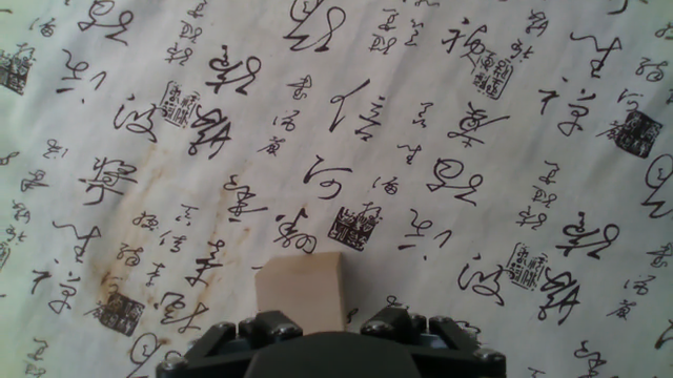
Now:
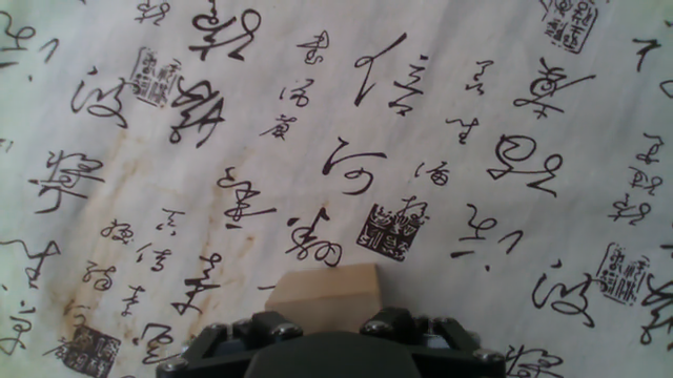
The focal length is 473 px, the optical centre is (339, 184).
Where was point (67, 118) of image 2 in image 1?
[110, 132]
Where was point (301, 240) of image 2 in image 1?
[285, 232]
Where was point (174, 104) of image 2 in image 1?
[193, 125]
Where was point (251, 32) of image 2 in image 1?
[253, 73]
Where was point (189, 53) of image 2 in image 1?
[206, 87]
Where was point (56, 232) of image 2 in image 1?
[98, 220]
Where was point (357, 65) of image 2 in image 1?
[332, 101]
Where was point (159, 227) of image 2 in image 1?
[178, 218]
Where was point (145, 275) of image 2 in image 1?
[166, 255]
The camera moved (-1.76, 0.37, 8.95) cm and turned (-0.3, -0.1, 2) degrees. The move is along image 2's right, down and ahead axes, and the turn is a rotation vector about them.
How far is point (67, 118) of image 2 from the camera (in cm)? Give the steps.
Same point in image 1: (110, 132)
Lens distortion: small
With the camera's turn undone = (110, 132) rotated by (0.3, 0.1, -2) degrees = (109, 138)
Disparity in x = 109 - 67 = 42 px
Pixels from centre = 109 - 339 = -230 px
Depth = (focal length * move right - pixels from centre * move ahead) / disparity = (473 * (-1.76) - (-230) * 8.95) / 42 = (-832.48 - (-2058.5)) / 42 = 1226.02 / 42 = 29.2 cm
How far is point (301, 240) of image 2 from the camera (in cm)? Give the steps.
Same point in image 1: (285, 232)
Lens distortion: small
With the camera's turn undone = (285, 232) rotated by (0.3, 0.1, -2) degrees = (288, 231)
Disparity in x = 288 - 301 = -13 px
Pixels from centre = 288 - 339 = -51 px
Depth = (focal length * move right - pixels from centre * move ahead) / disparity = (473 * (-1.76) - (-51) * 8.95) / (-13) = (-832.48 - (-456.45)) / (-13) = -376.03 / (-13) = 28.9 cm
